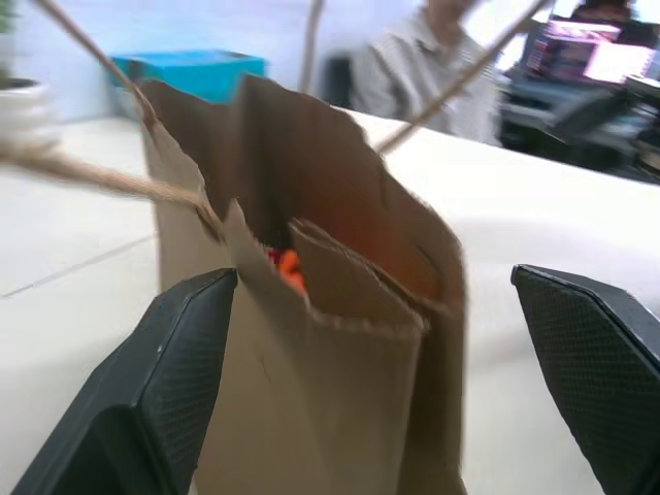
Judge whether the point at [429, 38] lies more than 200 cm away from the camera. no
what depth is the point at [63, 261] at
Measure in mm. around 323 mm
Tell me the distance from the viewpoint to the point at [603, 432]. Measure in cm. around 6.9 cm
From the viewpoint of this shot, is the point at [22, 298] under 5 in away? no
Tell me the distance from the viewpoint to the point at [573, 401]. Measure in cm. around 7.7 cm
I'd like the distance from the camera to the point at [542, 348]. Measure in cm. around 8.8 cm
